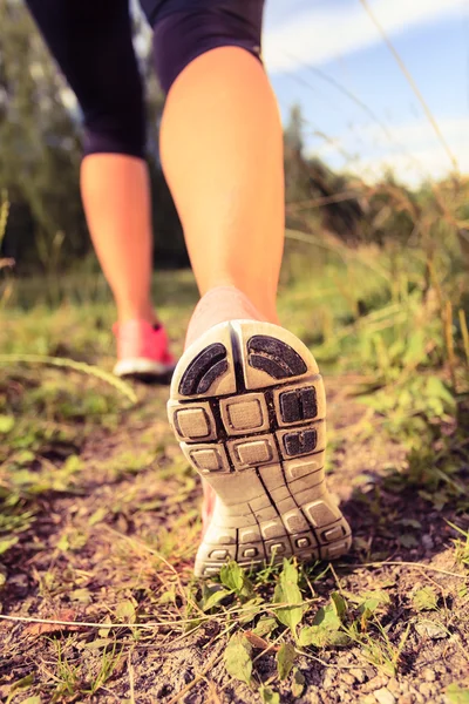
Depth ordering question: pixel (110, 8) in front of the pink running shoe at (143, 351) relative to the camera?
yep
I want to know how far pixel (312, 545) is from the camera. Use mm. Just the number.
717
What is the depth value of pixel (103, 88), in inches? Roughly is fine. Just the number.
47
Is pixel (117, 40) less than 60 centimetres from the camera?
nope
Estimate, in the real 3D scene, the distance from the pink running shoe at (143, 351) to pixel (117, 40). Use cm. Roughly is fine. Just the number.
41
